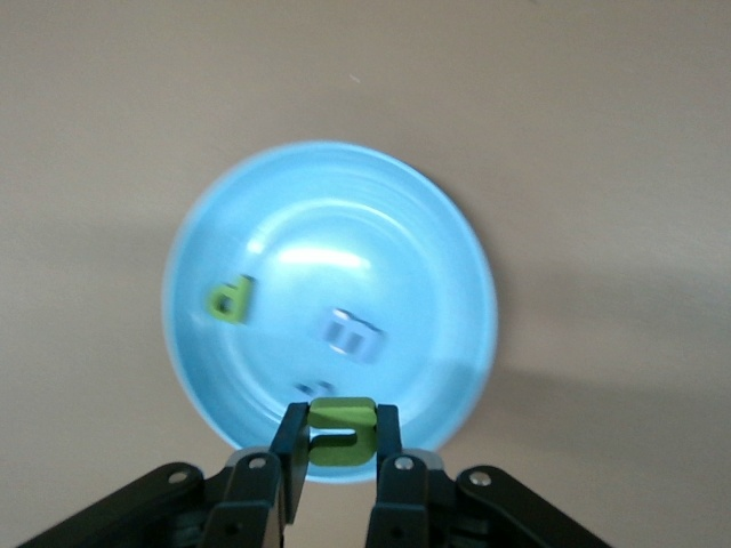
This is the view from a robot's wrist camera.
Which is closer to where the photo was taken from, the green letter at (364, 434) or the blue plate at (433, 285)? The green letter, I think.
Give me the direct distance from the spot at (651, 331) to the blue plate at (433, 285). It's about 124 mm.
Could you estimate how far the spot at (651, 331) is from the camera? Close to 247 mm.
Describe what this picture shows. A black gripper holds a green letter over a round blue dish with small letter-like pieces in it, on a plain beige surface.
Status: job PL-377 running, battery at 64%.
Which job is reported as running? The job reported as running is PL-377.
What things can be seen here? A round blue dish, two green letters, a light blue letter-like piece and a black gripper.
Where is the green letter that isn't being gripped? In the blue dish
